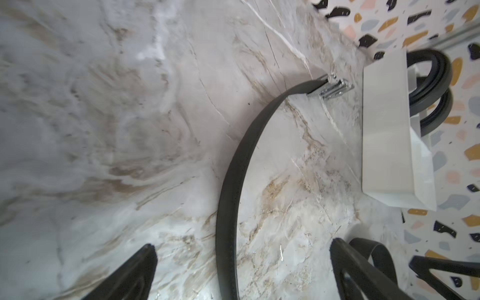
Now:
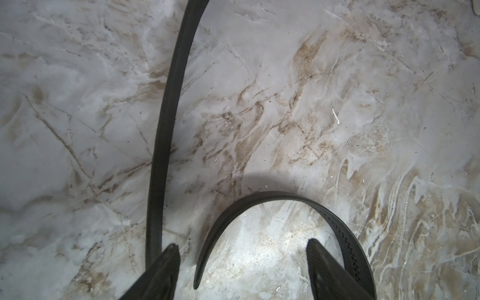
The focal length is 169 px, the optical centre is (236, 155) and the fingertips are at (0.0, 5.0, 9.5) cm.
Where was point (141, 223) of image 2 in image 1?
out of view
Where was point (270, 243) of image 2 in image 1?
out of view
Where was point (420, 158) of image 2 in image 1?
[325, 297]
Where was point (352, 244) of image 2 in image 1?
out of view
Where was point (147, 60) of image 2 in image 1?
[115, 151]
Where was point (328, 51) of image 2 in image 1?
[287, 193]
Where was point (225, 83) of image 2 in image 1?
[197, 201]
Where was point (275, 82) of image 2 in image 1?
[243, 210]
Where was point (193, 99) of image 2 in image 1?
[156, 213]
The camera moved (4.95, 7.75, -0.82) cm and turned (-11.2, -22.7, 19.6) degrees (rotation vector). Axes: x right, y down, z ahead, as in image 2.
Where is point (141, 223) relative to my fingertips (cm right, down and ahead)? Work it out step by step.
Match in image 1: out of view, so can't triangulate
Depth ≈ 15.5 cm
Right of the camera ≈ -8.8 cm
Down from the camera ≈ 5.8 cm
Offset = (right, down, depth) − fingertips = (-8.8, 5.8, 15.5) − (0.0, 5.0, 9.5) = (-8.8, 0.8, 6.0) cm
Is that point where the fingertips would close? no
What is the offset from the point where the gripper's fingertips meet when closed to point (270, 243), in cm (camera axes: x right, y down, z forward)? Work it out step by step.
Match in image 1: out of view, so can't triangulate
Depth ≈ 17.1 cm
Right of the camera ≈ 3.4 cm
Down from the camera ≈ 8.3 cm
Offset = (right, down, depth) − fingertips = (3.4, 8.3, 17.1) − (0.0, 5.0, 9.5) = (3.4, 3.3, 7.6) cm
Is that point where the fingertips would close? no
